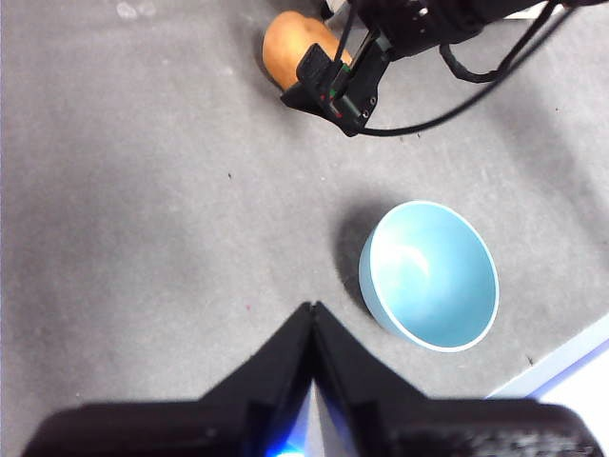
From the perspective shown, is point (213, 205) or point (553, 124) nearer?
point (213, 205)

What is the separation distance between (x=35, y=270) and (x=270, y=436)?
0.28 metres

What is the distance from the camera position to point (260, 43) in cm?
42.4

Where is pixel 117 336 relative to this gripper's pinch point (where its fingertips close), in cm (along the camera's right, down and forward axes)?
(-13.1, 4.2, 16.8)

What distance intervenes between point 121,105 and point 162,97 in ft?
0.11

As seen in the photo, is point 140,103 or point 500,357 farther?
point 500,357

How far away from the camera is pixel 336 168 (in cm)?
40.7

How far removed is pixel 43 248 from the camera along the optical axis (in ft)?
0.96

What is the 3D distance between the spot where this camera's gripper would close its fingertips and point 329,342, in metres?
0.02

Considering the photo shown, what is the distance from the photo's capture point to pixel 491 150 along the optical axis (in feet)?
1.64

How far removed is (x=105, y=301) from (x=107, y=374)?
48 mm

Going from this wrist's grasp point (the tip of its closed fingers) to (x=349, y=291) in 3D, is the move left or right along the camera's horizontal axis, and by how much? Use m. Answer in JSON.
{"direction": "right", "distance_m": 0.031}

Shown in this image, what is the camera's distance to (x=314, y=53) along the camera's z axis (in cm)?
30.5

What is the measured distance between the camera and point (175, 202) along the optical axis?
1.107 feet

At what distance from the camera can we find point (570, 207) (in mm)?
520

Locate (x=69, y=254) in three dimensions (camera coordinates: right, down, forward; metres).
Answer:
(-0.165, 0.017, 0.297)

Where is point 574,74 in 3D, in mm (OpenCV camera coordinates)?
(377, -222, 623)

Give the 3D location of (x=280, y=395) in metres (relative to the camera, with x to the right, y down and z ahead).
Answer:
(-0.006, 0.031, 0.080)

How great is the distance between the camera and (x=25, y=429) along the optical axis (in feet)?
0.84

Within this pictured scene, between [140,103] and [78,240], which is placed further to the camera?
[140,103]

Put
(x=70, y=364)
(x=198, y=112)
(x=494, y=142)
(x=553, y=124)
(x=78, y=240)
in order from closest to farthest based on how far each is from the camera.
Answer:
(x=70, y=364), (x=78, y=240), (x=198, y=112), (x=494, y=142), (x=553, y=124)

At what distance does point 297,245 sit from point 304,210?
3.3 cm

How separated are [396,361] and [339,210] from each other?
139 mm

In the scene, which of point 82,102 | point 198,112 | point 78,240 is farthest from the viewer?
point 198,112

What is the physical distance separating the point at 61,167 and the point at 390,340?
0.29 metres

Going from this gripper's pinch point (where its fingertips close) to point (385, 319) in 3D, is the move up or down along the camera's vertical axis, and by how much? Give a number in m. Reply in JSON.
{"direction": "down", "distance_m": 0.038}

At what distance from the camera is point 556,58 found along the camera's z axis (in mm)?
618
